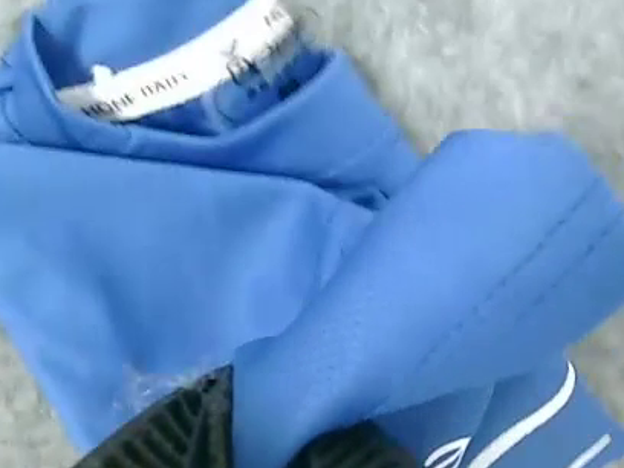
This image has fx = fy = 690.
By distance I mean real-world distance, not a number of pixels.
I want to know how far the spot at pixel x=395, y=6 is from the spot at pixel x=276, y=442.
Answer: My estimate is 11.7 centimetres.
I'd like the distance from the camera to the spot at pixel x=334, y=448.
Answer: I'd estimate 11.1 centimetres.
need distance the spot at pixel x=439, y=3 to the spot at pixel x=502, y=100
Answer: My estimate is 3.0 centimetres.
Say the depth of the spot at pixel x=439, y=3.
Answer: Roughly 18.3 centimetres.
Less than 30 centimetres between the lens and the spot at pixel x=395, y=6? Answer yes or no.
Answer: Yes
